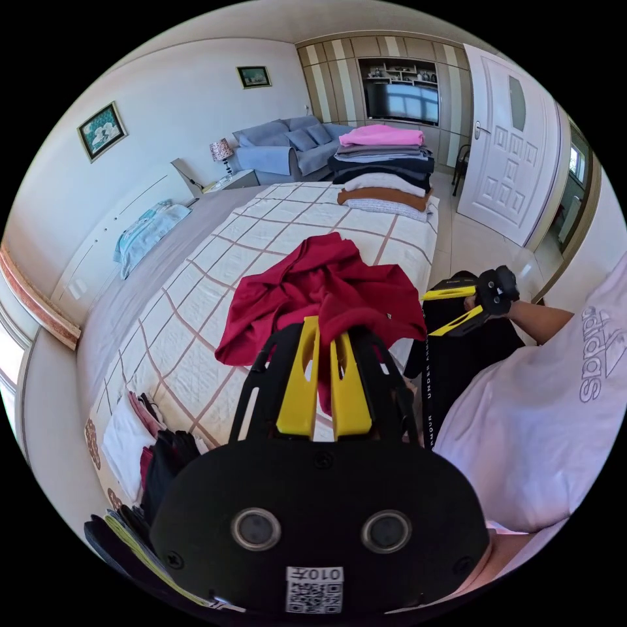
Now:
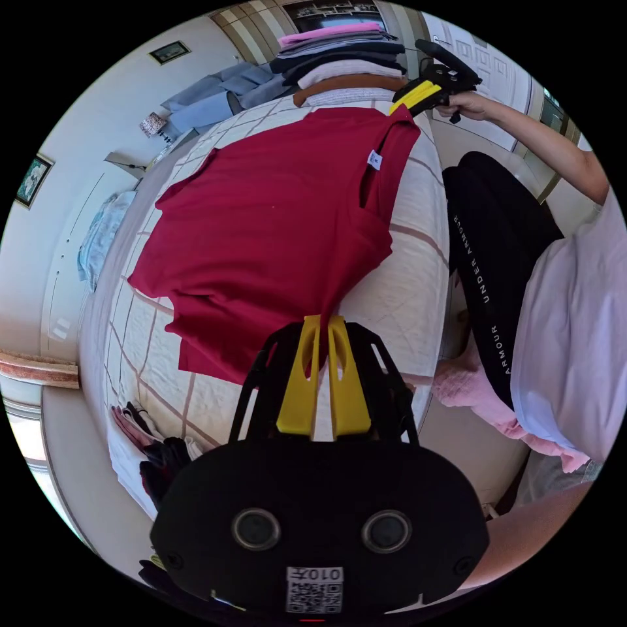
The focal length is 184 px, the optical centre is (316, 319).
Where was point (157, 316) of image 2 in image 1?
[194, 342]
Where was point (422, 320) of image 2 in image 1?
hidden
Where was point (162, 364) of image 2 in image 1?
[189, 378]
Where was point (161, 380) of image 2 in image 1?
[184, 389]
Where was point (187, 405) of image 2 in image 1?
[203, 413]
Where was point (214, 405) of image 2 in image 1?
[226, 418]
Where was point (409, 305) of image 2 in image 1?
hidden
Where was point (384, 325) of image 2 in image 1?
hidden
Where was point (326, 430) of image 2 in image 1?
hidden
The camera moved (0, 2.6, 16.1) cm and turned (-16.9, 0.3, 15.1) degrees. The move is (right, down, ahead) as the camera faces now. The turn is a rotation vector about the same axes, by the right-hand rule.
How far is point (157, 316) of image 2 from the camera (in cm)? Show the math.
In image 1: (194, 342)
Lens distortion: too large to triangulate
Estimated depth ≈ 30.3 cm
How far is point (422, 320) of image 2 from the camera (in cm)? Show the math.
In image 1: hidden, so can't triangulate
Estimated depth ≈ 19.3 cm
